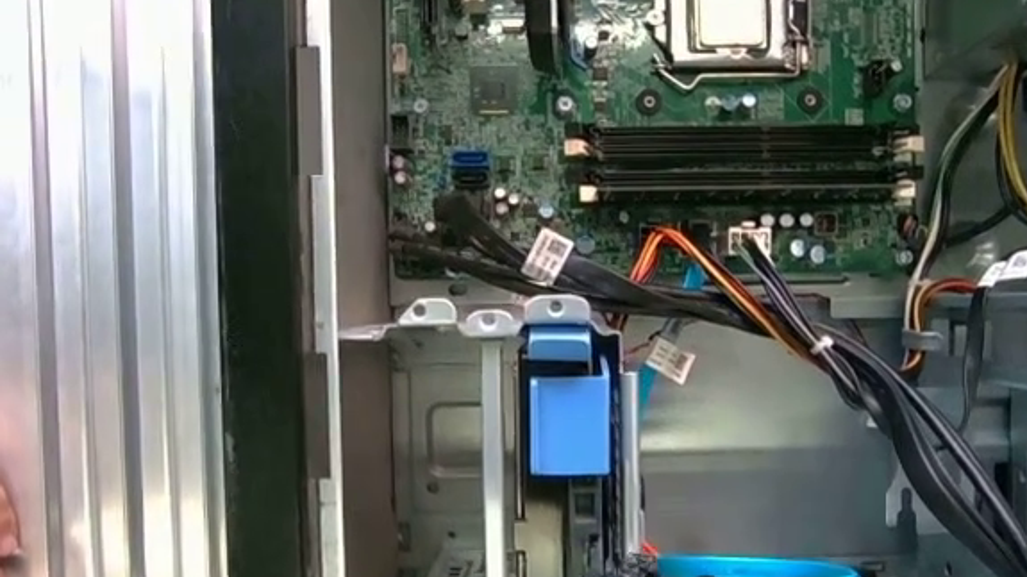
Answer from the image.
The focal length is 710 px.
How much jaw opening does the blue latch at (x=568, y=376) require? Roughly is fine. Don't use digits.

two centimetres

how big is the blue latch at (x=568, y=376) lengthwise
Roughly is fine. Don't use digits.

four centimetres

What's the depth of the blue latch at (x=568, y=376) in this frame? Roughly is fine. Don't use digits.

nineteen centimetres

